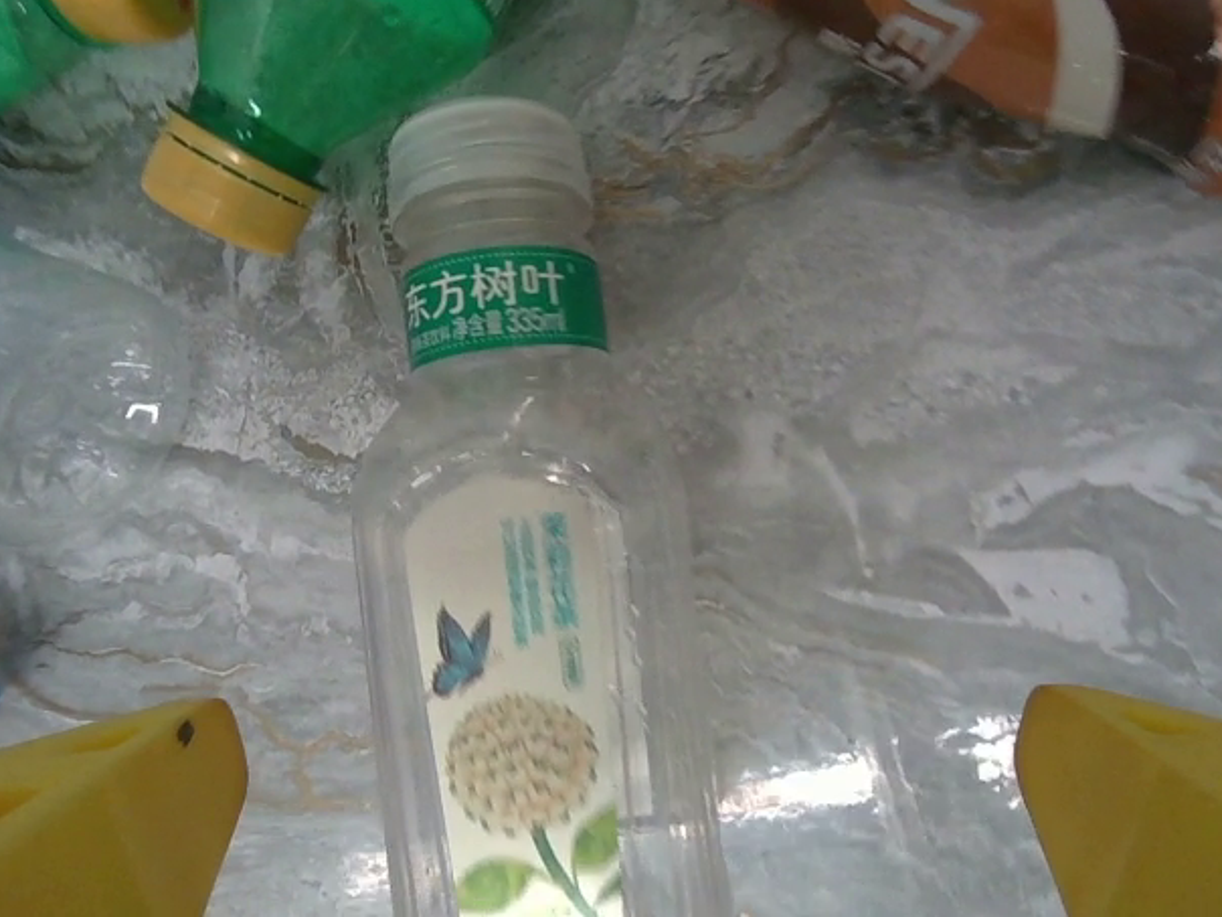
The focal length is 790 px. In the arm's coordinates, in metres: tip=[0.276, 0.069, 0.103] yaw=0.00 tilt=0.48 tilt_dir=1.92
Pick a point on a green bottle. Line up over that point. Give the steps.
Green bottle: at (318, 47)
Where the gripper would land: (697, 588)
Gap right in the picture ≈ -0.060 m
Gap up in the picture ≈ 0.106 m
Picture right, in the arm's axes = (cos(yaw), sin(yaw)) = (cos(0.00), sin(0.00)) = (1.000, 0.000)
Picture up, in the arm's axes = (-sin(yaw), cos(yaw)) = (0.000, 1.000)
Move = gap right × picture right + gap up × picture up = -0.060 × (1.000, 0.000) + 0.106 × (0.000, 1.000) = (-0.060, 0.106) m
Goal = tip + move = (0.276, 0.069) + (-0.060, 0.106) = (0.216, 0.175) m
Distance to move = √((-0.060)² + 0.106²) = 0.122 m
Already lined up (within 0.02 m)? 0.122 ≥ 0.02, so no
